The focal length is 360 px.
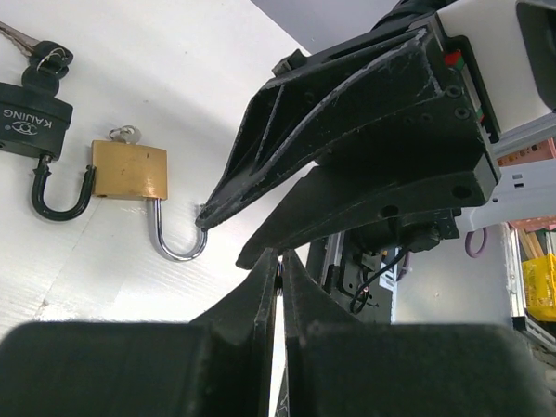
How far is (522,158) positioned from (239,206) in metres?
0.771

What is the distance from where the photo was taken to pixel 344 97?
13.6 centimetres

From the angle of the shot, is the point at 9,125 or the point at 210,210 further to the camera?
the point at 9,125

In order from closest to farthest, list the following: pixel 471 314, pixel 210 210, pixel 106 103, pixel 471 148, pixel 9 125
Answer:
pixel 471 148 → pixel 210 210 → pixel 9 125 → pixel 106 103 → pixel 471 314

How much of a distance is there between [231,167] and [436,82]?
0.335 feet

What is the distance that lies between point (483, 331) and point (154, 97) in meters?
0.412

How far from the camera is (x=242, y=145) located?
189 millimetres

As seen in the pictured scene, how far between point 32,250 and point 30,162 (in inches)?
2.92

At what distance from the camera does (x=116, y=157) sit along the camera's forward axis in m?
0.328

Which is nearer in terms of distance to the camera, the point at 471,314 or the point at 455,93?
the point at 455,93

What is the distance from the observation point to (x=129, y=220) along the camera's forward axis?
0.338 meters

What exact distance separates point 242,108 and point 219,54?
3.06 inches

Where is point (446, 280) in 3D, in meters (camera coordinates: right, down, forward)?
(0.299, 0.129, 0.632)

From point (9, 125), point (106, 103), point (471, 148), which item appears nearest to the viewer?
point (471, 148)

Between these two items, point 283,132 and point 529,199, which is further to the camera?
point 529,199

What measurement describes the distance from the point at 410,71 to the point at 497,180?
67mm

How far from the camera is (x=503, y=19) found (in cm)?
11.8

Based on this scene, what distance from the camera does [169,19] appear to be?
436 mm

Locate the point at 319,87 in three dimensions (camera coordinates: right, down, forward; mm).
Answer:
(19, -55, 163)

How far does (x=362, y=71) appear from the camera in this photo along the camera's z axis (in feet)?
0.428

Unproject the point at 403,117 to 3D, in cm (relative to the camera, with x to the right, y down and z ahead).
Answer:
(5.2, -3.8, 14.9)

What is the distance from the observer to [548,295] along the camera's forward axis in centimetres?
274.8

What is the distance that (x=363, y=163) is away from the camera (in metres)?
0.175
